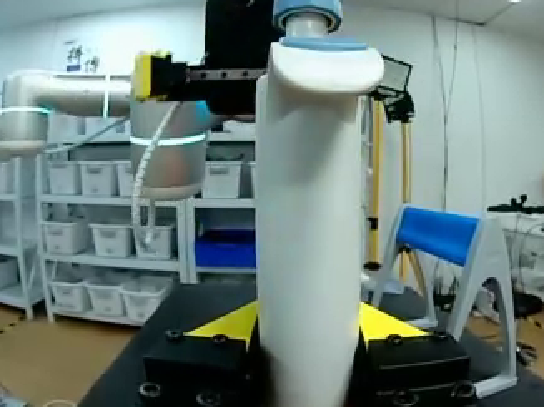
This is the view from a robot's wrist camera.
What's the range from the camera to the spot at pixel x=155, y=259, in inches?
89.5

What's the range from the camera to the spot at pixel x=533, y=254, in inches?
102.1

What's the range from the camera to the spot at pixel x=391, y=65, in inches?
75.1

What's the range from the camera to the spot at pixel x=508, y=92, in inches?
106.1

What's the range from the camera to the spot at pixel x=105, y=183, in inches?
86.6

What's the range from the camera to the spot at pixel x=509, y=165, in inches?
107.4

